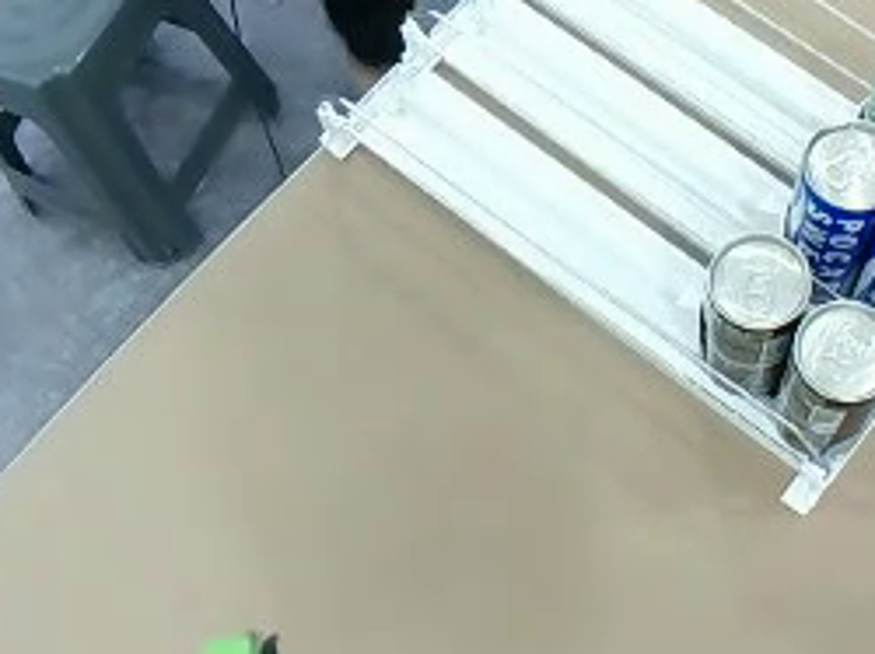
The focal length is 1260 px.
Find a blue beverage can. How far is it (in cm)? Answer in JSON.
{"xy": [855, 169], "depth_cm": 61.8}
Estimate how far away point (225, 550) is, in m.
0.689
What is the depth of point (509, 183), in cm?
77.2
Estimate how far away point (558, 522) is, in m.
0.695
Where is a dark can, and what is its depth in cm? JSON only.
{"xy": [754, 281], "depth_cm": 61.5}
